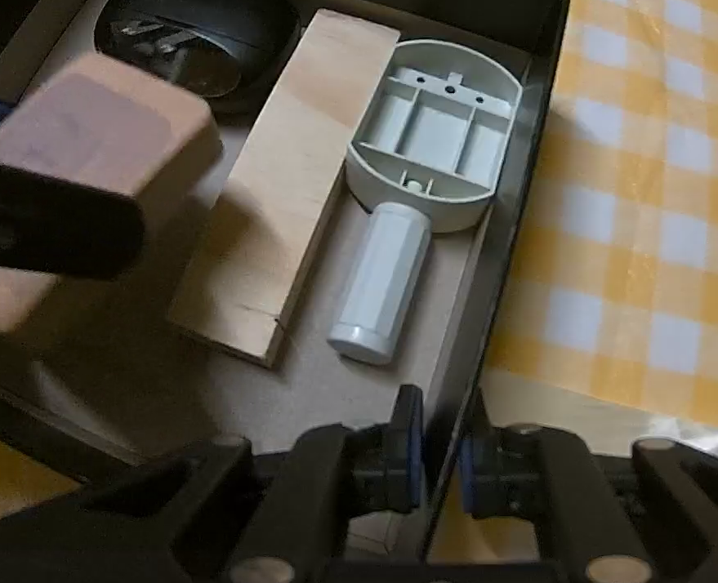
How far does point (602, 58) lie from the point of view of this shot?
About 8.8 inches
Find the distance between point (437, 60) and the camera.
About 7.9 inches
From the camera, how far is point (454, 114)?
About 7.8 inches
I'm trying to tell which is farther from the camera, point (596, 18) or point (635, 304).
Point (596, 18)
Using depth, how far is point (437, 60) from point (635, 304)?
About 4.3 inches
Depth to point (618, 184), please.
About 8.2 inches
